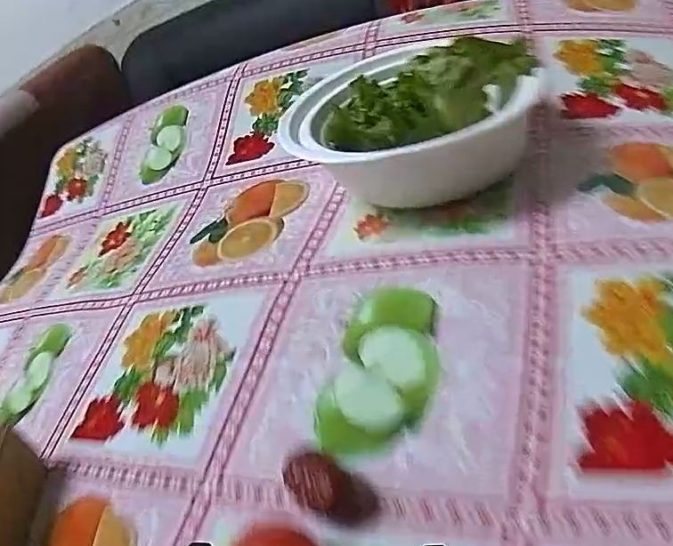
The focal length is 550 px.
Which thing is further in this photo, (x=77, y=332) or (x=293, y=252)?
(x=77, y=332)

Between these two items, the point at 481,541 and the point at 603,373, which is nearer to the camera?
the point at 481,541

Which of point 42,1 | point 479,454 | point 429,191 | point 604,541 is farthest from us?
point 42,1

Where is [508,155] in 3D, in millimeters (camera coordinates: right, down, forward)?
(86, -63, 266)

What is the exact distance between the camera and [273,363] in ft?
0.789

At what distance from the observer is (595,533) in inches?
5.26

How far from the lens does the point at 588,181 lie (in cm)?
26.3

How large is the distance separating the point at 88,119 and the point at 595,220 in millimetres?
1696

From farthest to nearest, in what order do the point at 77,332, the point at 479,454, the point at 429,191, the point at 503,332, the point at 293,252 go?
1. the point at 77,332
2. the point at 293,252
3. the point at 429,191
4. the point at 503,332
5. the point at 479,454

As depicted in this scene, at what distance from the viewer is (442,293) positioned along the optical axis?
9.25 inches

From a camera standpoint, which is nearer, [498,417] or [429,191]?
[498,417]

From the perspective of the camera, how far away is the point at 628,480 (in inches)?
5.60

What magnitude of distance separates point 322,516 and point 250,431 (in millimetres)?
56

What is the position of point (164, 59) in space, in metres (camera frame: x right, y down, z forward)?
(-0.488, -0.664, 1.499)

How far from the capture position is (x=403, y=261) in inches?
10.31

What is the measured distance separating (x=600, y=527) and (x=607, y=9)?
0.390 meters

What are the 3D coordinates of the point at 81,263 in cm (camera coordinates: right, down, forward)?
(-20.7, -1.6, 41.8)

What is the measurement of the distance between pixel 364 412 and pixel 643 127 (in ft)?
0.806

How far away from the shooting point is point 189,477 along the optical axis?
208mm

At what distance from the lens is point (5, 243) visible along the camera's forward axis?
4.241ft

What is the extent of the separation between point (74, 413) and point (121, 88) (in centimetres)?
175.3

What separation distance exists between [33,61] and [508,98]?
2.146 m

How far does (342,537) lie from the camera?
16.2 cm
